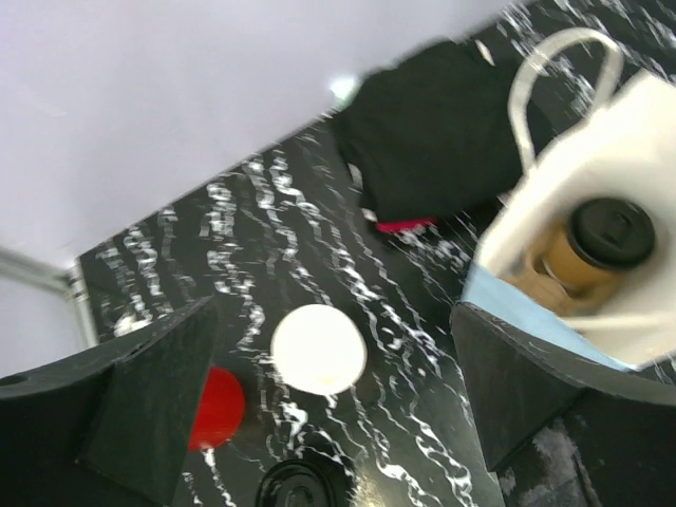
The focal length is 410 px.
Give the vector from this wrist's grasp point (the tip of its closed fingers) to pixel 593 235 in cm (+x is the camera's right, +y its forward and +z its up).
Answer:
(25.6, 26.0, 4.2)

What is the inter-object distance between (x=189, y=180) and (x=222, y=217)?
0.09m

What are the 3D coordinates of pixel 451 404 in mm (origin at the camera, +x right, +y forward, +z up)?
(138, 505, -181)

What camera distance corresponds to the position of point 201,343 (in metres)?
0.13

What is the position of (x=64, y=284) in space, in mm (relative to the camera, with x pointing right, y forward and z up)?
(-473, 703, -47)

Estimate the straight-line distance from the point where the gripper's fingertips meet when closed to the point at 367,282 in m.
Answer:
0.44

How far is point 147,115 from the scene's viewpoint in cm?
54.7

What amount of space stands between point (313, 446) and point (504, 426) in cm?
46.6

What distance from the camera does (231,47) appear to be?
0.53 m

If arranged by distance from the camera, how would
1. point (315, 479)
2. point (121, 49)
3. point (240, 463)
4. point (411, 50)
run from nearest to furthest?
point (315, 479)
point (121, 49)
point (240, 463)
point (411, 50)

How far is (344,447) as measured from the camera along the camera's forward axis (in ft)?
1.68

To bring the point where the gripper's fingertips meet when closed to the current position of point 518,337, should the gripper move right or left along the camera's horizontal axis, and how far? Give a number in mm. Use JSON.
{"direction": "right", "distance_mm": 49}

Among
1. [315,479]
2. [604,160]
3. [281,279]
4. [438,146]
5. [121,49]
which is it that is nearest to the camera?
[604,160]

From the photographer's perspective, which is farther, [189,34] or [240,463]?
[240,463]

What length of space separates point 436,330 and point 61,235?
1.940 ft

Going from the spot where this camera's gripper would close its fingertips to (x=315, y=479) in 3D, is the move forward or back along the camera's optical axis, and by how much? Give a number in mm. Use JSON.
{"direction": "forward", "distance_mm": 287}

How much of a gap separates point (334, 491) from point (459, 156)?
0.44m

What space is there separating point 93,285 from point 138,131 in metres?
0.28

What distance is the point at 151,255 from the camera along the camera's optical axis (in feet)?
2.21

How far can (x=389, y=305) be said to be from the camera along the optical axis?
565 millimetres

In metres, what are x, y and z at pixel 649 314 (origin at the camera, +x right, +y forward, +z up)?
(0.263, 0.346, -0.048)

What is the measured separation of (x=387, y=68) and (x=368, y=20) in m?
0.08

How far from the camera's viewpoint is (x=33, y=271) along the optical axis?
0.65 m

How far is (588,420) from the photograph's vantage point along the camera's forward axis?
69 millimetres

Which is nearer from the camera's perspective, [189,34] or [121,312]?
[189,34]

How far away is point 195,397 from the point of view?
129 millimetres

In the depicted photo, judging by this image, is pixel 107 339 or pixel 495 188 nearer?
pixel 495 188
